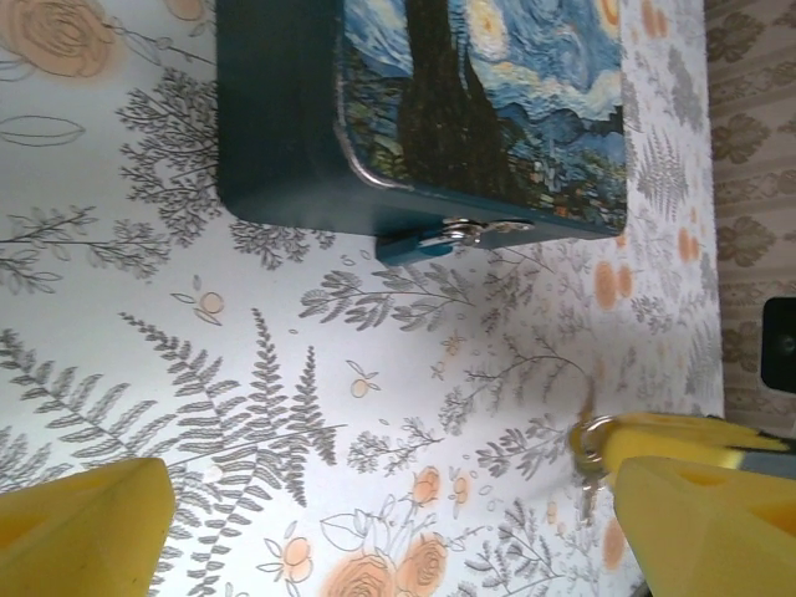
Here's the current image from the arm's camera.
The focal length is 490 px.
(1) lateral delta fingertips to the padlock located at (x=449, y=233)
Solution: right 0.017 meters
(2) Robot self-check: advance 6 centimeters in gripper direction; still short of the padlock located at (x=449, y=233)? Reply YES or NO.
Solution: YES
